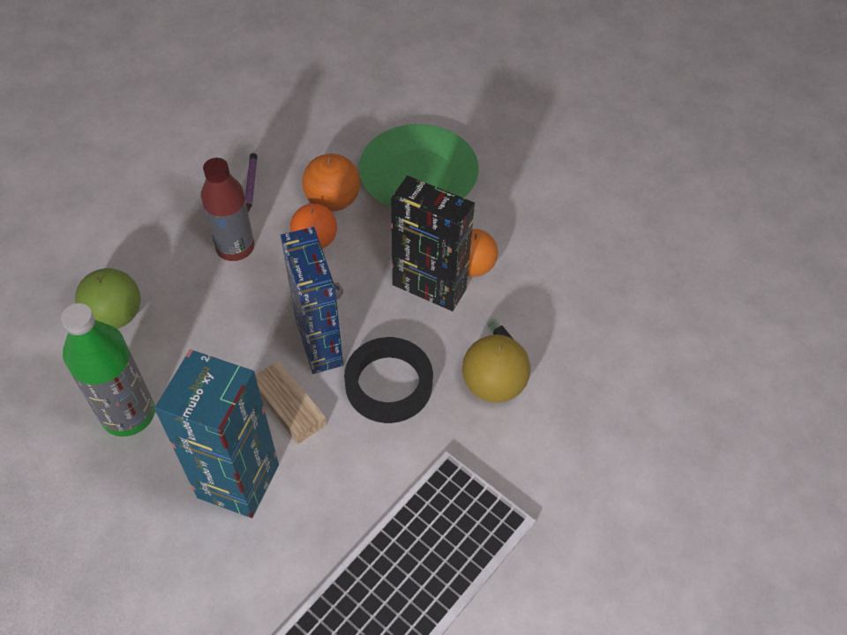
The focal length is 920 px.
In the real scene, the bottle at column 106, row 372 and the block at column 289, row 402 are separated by 0.216 m, point to point.
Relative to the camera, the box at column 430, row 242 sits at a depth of 1.088 m.
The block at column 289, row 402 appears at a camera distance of 1.080 m.
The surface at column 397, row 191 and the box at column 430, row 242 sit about 0.073 m from each other.
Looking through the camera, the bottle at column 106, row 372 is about 0.962 m away.
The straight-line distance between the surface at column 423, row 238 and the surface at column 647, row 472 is 0.378 m.
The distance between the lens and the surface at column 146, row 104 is 1.383 m.
